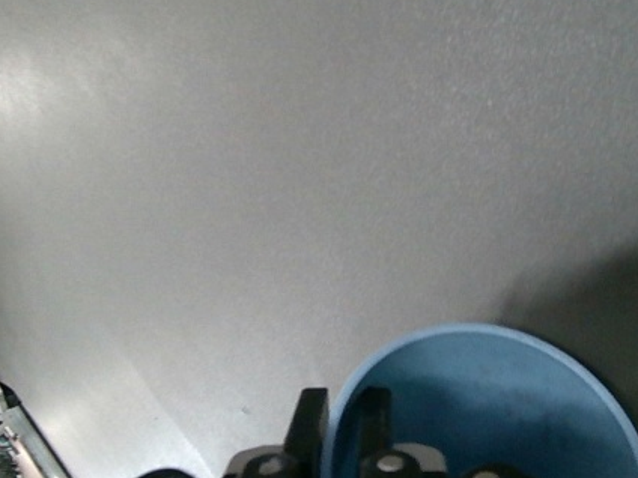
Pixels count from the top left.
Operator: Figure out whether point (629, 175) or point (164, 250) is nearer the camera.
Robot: Point (629, 175)
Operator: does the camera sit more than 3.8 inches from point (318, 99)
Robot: Yep
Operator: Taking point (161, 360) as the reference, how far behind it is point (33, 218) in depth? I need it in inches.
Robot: Roughly 2.9 inches
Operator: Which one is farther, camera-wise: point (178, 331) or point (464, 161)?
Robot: Point (178, 331)
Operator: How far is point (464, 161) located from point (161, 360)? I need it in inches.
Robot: Roughly 13.0 inches
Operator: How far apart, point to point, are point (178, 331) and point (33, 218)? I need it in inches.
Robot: Roughly 8.1 inches
